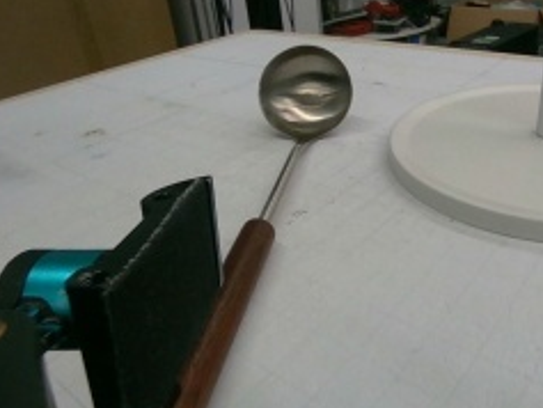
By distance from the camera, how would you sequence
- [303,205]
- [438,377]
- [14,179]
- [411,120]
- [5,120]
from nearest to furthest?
[438,377] → [303,205] → [411,120] → [14,179] → [5,120]

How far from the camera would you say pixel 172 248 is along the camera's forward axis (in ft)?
0.271

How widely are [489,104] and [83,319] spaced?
35.1cm

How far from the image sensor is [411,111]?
0.359 meters

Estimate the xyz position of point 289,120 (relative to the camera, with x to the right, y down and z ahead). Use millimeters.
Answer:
(14, -61, 362)

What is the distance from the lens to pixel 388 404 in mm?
166

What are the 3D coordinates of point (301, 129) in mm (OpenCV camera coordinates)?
(23, -54, 364)

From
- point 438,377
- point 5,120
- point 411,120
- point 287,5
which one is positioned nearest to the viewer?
point 438,377

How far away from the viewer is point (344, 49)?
1.931ft

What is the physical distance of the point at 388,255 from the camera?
234mm

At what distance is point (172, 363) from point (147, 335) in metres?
0.011

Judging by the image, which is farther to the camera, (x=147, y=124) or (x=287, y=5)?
(x=287, y=5)

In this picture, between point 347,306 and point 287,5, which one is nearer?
point 347,306

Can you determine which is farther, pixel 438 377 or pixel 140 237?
pixel 438 377

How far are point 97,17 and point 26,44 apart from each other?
25.6 centimetres

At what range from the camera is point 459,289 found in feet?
0.674

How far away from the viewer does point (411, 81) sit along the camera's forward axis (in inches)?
17.97

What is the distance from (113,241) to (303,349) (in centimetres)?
13.8

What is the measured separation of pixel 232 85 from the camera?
1.681 ft

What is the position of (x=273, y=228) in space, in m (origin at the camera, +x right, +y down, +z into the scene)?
(0.002, 0.012, 0.251)

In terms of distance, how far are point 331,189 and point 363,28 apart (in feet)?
8.765

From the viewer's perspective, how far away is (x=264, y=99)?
1.197 ft

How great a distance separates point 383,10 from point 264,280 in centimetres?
289.6
